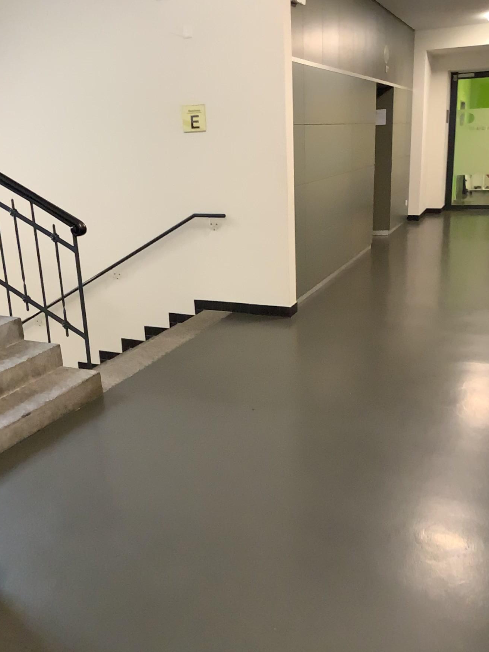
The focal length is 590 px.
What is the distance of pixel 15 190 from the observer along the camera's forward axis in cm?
357

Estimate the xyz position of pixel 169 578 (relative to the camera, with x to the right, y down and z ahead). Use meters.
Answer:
(-0.27, 0.90, 2.14)

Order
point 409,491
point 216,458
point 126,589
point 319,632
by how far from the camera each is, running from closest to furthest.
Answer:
point 319,632 < point 126,589 < point 409,491 < point 216,458

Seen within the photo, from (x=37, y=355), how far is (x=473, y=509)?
8.74ft

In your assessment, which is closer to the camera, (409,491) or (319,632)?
(319,632)

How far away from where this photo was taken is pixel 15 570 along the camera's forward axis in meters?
2.22

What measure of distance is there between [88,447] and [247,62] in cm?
332

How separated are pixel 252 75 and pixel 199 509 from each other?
3566 millimetres

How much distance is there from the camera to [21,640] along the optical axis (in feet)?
6.21

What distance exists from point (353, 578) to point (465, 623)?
0.38 m

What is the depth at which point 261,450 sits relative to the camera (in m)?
3.00

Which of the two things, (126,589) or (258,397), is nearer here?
(126,589)

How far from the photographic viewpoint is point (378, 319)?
16.4 ft

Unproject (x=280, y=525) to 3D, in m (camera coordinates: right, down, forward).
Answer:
(0.15, 0.81, 2.41)

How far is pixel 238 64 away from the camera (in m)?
4.80

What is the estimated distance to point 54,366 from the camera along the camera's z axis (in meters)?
3.81

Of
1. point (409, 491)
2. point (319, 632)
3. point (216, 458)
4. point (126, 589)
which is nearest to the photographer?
point (319, 632)

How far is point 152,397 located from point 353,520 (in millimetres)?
1667

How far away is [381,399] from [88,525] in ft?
6.05

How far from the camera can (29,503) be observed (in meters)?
2.61

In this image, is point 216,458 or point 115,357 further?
point 115,357

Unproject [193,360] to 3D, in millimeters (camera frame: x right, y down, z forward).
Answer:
(-364, 252, 4298)

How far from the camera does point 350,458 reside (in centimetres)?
289
